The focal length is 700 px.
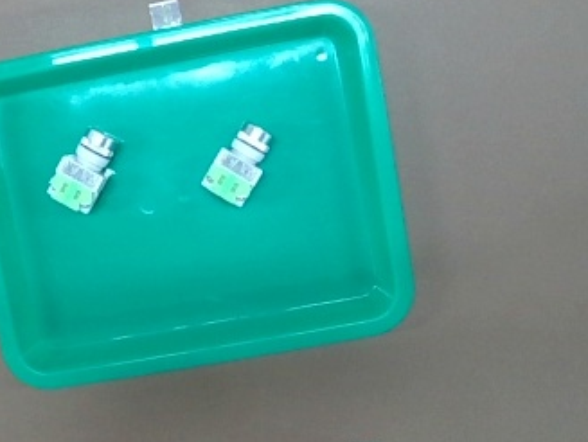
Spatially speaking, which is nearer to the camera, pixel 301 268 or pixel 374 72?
pixel 374 72

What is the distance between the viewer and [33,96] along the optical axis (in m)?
0.540

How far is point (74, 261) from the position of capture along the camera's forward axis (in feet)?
1.843

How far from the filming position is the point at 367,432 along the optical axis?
23.82 inches

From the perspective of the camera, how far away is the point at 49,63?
1.678 feet

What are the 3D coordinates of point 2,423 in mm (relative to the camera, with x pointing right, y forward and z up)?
(-248, 572, -174)

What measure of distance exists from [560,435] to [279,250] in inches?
11.09

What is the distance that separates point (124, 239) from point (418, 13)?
297 mm

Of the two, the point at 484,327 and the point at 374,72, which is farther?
the point at 484,327

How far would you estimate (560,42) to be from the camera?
1.904ft

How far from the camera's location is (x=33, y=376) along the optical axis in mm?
538

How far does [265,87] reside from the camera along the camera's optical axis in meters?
0.559

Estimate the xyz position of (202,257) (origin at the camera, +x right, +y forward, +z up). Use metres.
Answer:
(-0.076, 0.572, -0.030)

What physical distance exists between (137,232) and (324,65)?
20.3 centimetres

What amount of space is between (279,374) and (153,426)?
11.6 centimetres

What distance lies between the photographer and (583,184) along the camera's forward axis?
59.7 centimetres

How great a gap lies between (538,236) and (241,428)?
0.953ft

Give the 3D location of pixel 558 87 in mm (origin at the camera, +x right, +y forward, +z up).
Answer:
(208, 585, 107)

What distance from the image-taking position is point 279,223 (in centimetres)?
57.5

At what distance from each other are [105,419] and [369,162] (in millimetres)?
307

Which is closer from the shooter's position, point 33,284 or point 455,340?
point 33,284
